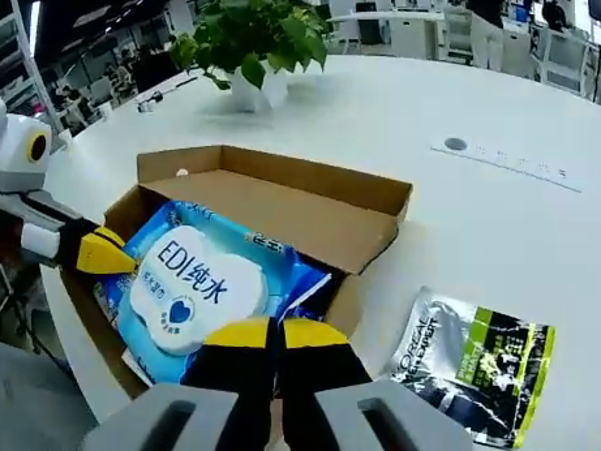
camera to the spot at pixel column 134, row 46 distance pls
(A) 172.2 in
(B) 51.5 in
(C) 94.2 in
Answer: A
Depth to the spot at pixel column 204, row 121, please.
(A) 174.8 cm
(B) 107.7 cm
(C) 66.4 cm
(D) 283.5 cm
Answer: C
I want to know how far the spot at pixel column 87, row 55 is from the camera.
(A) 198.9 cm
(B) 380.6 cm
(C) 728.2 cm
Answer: B
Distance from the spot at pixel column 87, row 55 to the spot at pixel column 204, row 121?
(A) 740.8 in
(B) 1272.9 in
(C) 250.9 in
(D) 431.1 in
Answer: C
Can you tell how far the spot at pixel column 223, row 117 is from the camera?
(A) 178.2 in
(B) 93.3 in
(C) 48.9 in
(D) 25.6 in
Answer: D
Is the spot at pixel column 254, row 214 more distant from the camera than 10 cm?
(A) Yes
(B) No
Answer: A
